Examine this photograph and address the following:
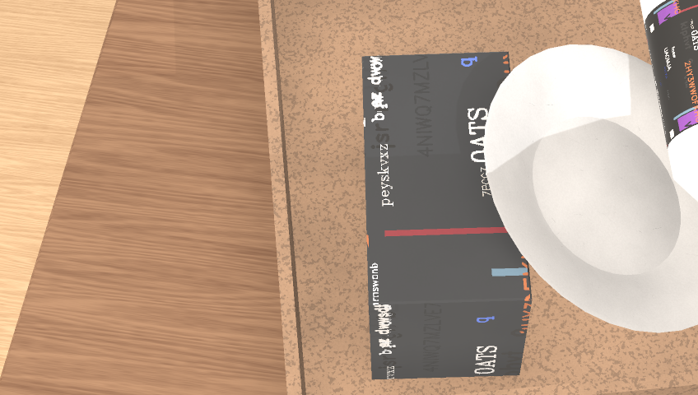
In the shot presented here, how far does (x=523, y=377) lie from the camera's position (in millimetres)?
663

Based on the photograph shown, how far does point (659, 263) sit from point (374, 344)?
0.14 metres

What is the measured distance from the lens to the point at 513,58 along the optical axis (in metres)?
0.76

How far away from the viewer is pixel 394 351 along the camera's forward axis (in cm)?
63.9

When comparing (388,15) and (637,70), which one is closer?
(637,70)

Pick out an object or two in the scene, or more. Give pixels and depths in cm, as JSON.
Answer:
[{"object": "box", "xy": [438, 222], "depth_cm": 61.9}]

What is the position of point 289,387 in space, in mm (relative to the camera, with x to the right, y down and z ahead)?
(-24, 78, 586)

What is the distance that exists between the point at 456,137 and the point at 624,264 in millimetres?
94

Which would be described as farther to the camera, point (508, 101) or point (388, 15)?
point (388, 15)

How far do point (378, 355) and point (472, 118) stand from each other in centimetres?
11.5

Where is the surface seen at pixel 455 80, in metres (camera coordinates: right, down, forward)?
(0.049, -0.054, 0.658)

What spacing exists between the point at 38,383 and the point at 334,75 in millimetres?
222

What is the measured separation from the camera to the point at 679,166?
63.1cm

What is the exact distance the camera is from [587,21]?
0.77m

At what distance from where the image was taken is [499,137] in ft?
2.06

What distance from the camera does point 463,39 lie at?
0.77 metres

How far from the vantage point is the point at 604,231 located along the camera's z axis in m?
0.64

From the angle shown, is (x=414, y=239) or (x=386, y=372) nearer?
(x=414, y=239)
